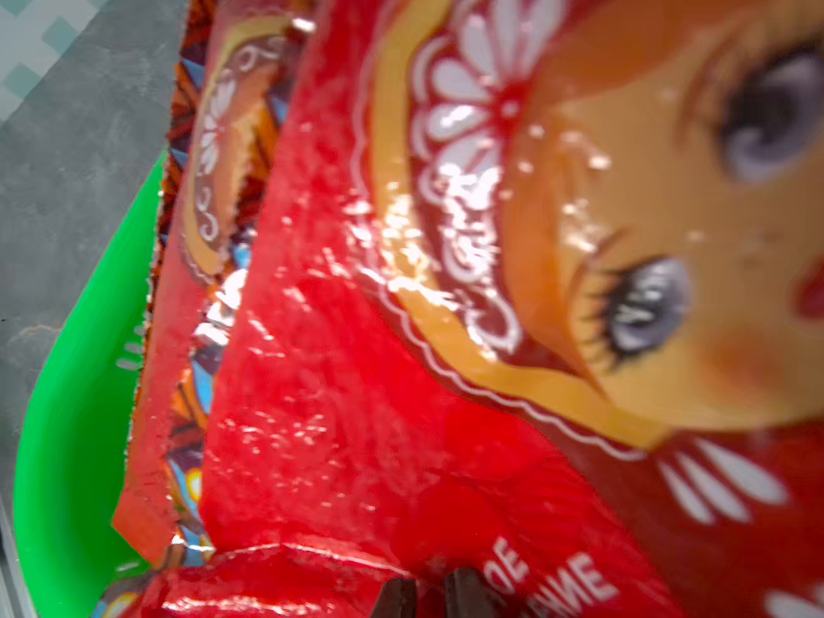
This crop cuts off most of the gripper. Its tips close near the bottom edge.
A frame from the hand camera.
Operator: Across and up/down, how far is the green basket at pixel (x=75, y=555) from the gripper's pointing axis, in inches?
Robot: 5.0 inches left, 1.3 inches down
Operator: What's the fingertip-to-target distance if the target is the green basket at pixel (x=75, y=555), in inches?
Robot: approximately 5.4 inches
